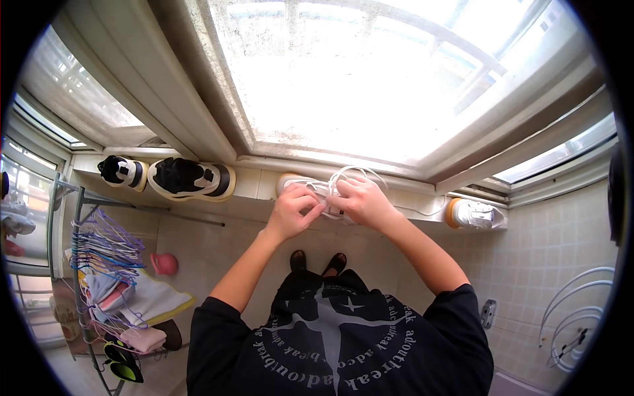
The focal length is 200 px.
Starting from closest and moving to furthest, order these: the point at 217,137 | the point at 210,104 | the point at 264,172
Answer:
the point at 210,104 → the point at 217,137 → the point at 264,172

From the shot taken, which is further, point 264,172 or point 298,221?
point 264,172

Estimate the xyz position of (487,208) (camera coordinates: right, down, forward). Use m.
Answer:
(0.582, 0.048, 0.487)

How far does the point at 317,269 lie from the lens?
1552mm

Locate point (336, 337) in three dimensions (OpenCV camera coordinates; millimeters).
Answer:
(41, 239, 276)

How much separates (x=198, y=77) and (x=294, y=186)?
0.297m

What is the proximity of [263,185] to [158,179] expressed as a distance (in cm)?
31.6

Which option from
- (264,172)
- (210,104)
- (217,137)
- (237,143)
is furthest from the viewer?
(264,172)

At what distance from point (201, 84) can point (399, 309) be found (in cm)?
51.9

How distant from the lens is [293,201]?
0.412 m

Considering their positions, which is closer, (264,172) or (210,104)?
(210,104)

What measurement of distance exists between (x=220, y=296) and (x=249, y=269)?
0.306 ft

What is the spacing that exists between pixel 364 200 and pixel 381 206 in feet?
0.118

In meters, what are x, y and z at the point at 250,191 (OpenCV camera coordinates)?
(-0.166, -0.006, 0.538)

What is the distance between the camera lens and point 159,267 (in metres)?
1.237

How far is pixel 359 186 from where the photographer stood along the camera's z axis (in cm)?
40.0

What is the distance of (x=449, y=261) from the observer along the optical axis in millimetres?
333

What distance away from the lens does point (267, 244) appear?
0.410m

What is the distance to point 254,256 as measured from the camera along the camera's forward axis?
15.73 inches

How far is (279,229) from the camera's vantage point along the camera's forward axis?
16.25 inches

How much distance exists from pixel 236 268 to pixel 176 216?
1.854 meters

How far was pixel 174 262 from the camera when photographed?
1351 millimetres
